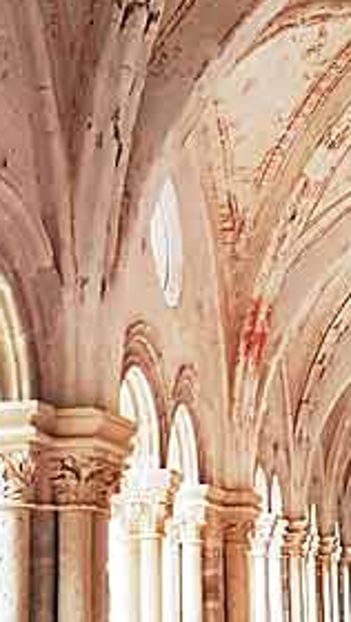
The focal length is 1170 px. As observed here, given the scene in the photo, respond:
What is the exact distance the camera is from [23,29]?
5.12 meters

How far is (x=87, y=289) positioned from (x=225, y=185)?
377 centimetres

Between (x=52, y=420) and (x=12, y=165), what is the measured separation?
3.69 ft

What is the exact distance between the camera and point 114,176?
5646mm

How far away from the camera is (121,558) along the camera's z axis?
7.85m

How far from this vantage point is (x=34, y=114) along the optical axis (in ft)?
17.1

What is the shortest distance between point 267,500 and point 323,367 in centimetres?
244

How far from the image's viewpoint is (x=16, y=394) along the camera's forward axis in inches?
200

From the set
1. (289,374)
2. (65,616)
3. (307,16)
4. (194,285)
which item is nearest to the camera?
(65,616)

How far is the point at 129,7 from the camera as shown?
17.9 feet

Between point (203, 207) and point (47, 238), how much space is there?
3776 millimetres

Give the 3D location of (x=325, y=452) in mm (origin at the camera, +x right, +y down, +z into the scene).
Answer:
(2593, 2440, 19994)

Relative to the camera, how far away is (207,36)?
603 centimetres

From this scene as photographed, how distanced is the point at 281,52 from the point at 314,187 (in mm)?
1688

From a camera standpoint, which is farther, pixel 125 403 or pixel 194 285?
pixel 194 285

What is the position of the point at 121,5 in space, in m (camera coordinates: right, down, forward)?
(-0.25, -1.40, 5.45)

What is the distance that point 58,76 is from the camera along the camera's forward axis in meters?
5.39

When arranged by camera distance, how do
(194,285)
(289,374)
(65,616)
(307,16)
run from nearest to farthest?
(65,616) → (307,16) → (194,285) → (289,374)

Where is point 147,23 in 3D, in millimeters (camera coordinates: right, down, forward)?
(-127, -1346, 5564)

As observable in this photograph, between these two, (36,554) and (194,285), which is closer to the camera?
(36,554)

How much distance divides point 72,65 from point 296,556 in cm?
1038

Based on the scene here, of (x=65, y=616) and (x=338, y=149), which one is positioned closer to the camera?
(x=65, y=616)

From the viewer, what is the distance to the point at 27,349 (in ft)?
16.7
